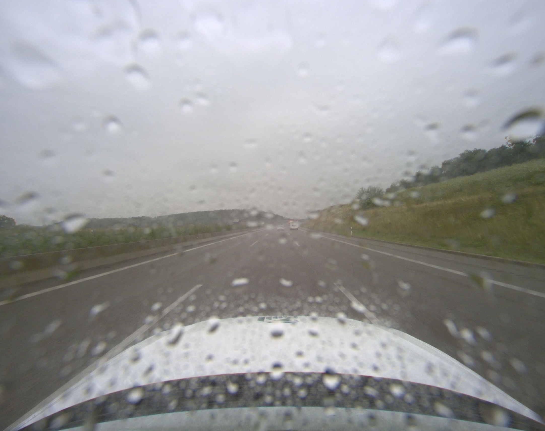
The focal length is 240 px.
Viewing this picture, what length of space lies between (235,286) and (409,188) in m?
58.7

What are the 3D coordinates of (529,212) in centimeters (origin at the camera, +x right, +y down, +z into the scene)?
(1378, -16, 1298)

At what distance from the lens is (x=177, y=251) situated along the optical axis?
15.3 m

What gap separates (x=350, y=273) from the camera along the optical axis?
7.24m

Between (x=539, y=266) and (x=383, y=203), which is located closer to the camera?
(x=539, y=266)

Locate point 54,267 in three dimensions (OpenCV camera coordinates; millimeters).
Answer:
(-6783, 1612, 7635)

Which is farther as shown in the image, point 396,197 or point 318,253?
point 396,197

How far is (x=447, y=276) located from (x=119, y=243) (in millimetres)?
12803

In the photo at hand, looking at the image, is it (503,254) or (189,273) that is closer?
(189,273)

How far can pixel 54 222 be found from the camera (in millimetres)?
8645

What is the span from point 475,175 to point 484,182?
8395mm

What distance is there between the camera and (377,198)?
5282cm

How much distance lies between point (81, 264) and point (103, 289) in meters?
3.64

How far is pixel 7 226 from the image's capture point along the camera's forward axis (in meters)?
7.32

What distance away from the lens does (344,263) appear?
363 inches

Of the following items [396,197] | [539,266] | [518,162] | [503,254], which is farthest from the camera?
[396,197]

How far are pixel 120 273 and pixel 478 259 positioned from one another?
1329 centimetres

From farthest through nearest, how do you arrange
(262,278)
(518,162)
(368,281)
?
(518,162) → (262,278) → (368,281)

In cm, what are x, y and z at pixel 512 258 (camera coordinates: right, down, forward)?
(914, 164, 918)

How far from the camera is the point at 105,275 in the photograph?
25.6 feet

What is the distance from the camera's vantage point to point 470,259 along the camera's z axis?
9715 millimetres

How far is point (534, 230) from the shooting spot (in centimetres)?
1179

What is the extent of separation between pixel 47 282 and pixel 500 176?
1541 inches
